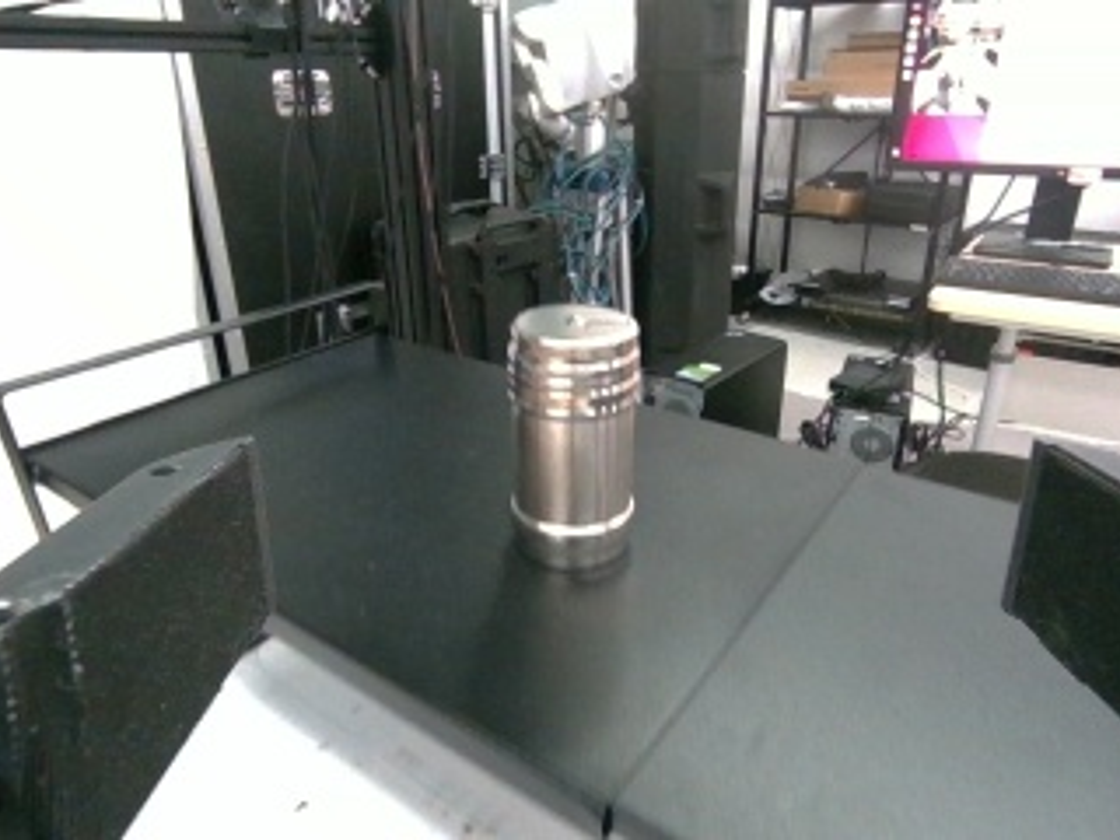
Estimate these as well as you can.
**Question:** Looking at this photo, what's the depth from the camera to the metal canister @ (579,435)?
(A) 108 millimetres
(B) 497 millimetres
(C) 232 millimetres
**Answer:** C

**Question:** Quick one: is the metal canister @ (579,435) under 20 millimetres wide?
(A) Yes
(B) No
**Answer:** B

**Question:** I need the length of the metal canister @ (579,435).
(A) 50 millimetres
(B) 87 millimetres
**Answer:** B

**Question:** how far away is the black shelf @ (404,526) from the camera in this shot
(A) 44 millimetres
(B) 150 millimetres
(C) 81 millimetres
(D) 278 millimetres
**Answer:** D

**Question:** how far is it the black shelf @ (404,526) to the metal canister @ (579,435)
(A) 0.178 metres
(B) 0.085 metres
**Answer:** B

